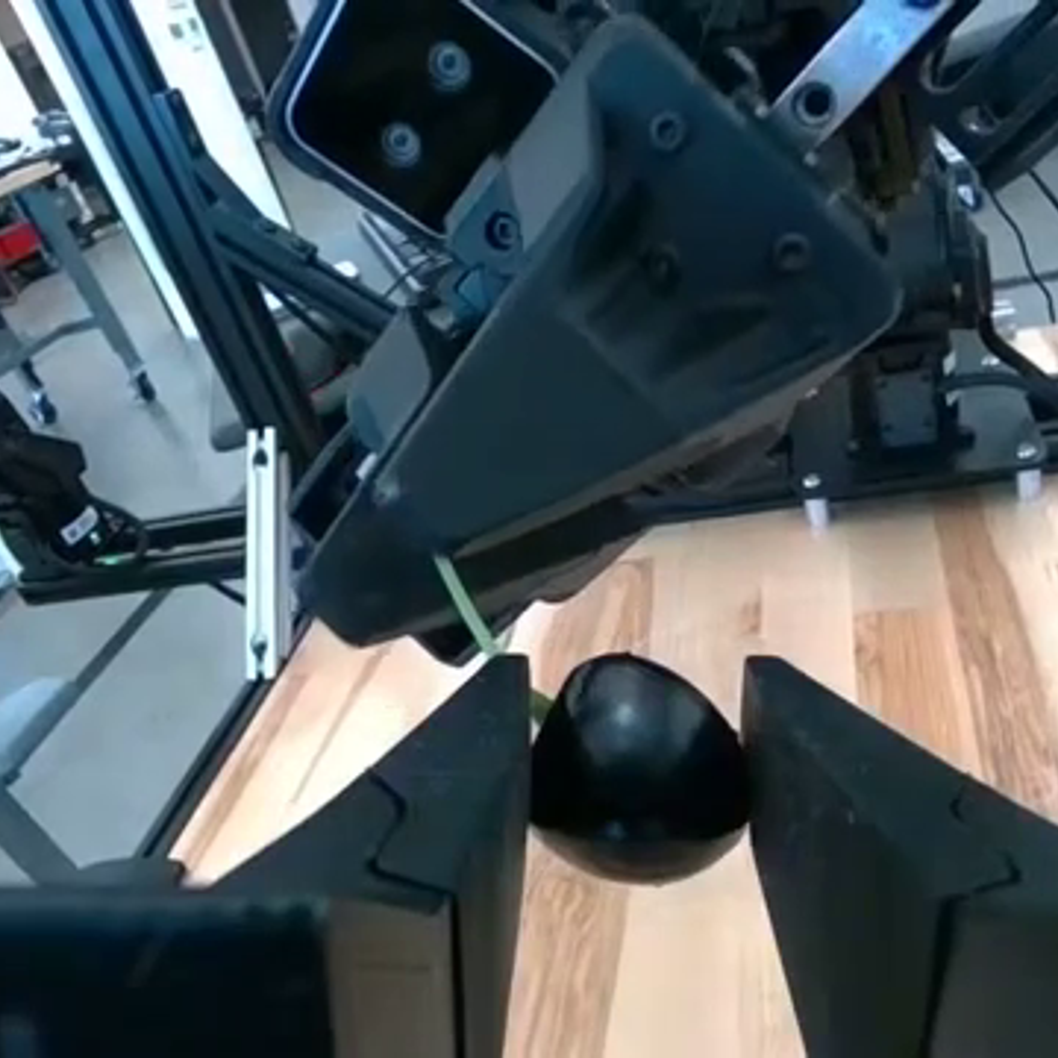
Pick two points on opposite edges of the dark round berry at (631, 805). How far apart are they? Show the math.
Real size ~ 2.2 cm
Edges: (606, 876), (679, 677)
Size in the image = sqrt((679 - 606)**2 + (876 - 677)**2) = 212 px
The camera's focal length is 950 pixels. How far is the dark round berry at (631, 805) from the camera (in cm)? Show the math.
Depth = focal length * real size / size in the image = 950 * 2.2 / 212 = 9.9 cm
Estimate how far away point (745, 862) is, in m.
0.35
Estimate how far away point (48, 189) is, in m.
3.77
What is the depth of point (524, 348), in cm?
11.5
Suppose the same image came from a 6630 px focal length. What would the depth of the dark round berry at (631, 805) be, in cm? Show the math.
Depth = focal length * real size / size in the image = 6630 * 2.2 / 212 = 68.8 cm
